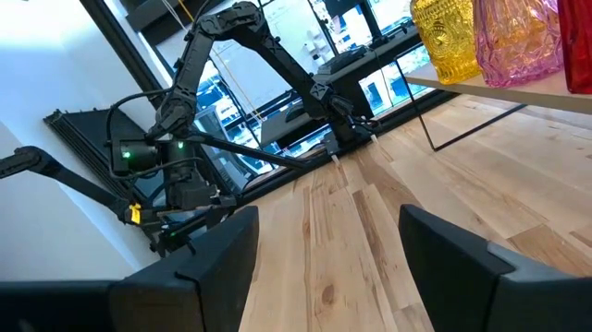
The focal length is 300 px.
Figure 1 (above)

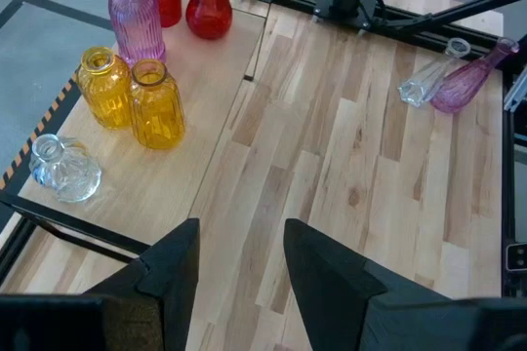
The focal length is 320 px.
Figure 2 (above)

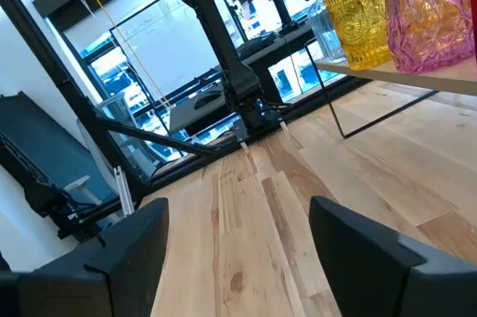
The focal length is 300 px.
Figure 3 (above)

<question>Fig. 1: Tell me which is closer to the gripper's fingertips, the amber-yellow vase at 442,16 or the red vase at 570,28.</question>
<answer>red vase</answer>
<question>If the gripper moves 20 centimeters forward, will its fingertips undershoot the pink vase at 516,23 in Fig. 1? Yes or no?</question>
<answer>No.</answer>
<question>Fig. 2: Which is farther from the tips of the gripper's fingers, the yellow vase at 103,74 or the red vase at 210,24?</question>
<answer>red vase</answer>
